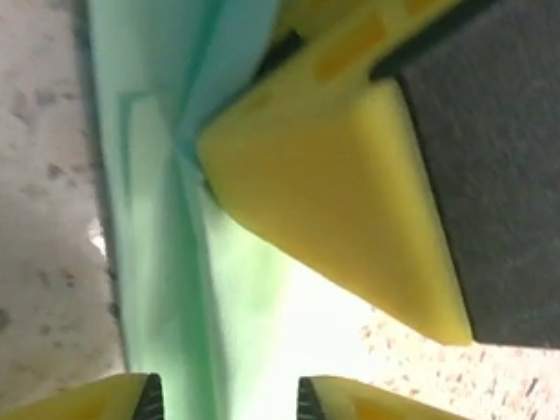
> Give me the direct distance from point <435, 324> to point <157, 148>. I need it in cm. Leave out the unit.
4.5
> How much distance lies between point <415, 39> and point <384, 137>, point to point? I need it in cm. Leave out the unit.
1.0
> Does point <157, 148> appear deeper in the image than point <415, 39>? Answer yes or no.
yes
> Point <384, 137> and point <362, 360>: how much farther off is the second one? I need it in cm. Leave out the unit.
7.4
